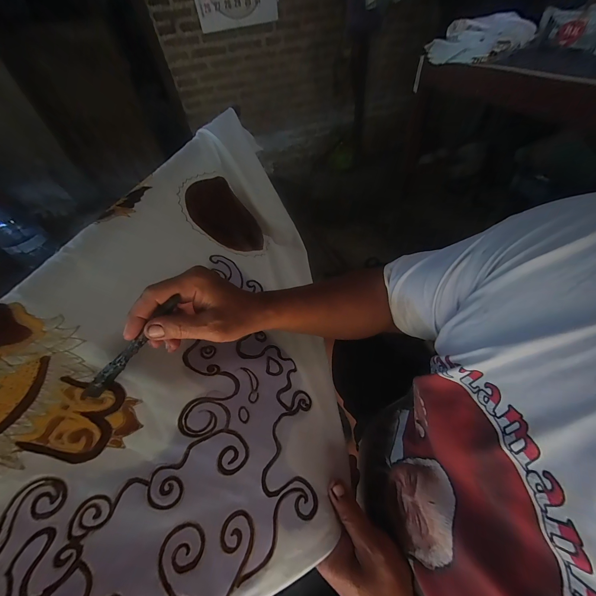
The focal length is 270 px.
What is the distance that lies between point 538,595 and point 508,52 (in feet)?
5.039

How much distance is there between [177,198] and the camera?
541 millimetres

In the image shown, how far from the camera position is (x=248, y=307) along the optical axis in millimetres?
301

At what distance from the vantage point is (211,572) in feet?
0.785

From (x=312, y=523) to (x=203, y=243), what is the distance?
45.8cm

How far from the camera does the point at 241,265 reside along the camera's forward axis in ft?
1.775

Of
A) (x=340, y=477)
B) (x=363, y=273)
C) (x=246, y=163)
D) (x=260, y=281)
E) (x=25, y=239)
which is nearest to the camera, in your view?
(x=340, y=477)

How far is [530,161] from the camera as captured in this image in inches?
51.22

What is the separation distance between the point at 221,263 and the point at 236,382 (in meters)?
0.241

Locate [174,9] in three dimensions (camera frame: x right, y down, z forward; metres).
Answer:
(-0.772, -1.797, 1.693)

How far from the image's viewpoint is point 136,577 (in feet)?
0.758

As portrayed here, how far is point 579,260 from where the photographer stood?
0.598 feet

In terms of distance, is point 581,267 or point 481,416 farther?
point 481,416

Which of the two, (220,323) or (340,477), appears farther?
(340,477)

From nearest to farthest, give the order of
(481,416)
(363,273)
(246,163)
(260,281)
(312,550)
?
1. (481,416)
2. (312,550)
3. (363,273)
4. (260,281)
5. (246,163)

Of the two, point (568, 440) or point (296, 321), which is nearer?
point (568, 440)

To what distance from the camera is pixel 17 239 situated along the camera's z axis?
1.608 m

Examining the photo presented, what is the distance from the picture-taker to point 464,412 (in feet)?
0.760

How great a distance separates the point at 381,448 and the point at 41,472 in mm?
356

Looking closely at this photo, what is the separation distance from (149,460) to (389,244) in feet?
4.828

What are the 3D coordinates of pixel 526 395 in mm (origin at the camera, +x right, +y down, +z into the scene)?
(160, 68, 190)

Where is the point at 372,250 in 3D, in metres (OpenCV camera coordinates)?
(0.416, -0.266, 1.514)

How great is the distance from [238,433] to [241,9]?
2.523 m
